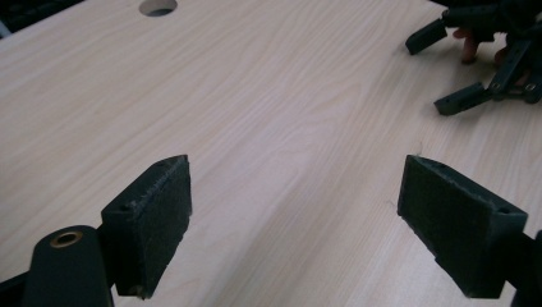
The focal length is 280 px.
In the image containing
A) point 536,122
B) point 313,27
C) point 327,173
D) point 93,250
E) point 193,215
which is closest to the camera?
point 93,250

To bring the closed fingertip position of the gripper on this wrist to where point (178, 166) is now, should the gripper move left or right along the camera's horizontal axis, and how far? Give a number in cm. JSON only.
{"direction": "left", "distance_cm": 3.9}

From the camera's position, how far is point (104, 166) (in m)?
0.238

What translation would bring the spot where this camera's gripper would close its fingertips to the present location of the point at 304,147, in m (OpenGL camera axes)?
(0.021, 0.013, -0.140)

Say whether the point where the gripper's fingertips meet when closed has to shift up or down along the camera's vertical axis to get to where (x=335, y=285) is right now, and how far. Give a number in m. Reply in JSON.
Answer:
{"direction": "down", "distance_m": 0.085}

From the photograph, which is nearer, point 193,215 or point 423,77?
point 193,215

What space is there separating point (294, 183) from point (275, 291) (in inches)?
3.29

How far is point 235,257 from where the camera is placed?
201 millimetres

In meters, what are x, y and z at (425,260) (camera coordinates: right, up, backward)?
(0.114, -0.079, -0.204)

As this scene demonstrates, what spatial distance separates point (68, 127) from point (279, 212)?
21.3cm

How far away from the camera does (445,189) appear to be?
7.7 cm

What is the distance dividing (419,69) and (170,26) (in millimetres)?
302

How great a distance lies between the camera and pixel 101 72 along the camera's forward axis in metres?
0.299

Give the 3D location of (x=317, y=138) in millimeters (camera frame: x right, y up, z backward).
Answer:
(43, 14, -259)

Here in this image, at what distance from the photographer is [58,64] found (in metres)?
0.304

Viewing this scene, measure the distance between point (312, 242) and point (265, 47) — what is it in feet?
0.745

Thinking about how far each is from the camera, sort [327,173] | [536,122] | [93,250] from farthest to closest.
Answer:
[536,122]
[327,173]
[93,250]

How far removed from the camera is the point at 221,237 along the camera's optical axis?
20.9 cm

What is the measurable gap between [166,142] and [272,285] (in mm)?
152

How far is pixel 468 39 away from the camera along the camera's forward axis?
0.307 m

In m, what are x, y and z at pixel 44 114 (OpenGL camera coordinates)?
(-0.220, 0.038, -0.266)

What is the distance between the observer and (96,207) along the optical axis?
0.218 metres

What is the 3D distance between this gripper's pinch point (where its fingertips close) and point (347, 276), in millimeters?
124

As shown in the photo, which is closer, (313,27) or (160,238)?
(160,238)

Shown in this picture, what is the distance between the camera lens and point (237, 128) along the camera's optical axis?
0.860 ft

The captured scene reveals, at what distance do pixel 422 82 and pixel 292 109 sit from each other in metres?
0.151

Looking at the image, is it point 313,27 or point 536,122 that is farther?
point 313,27
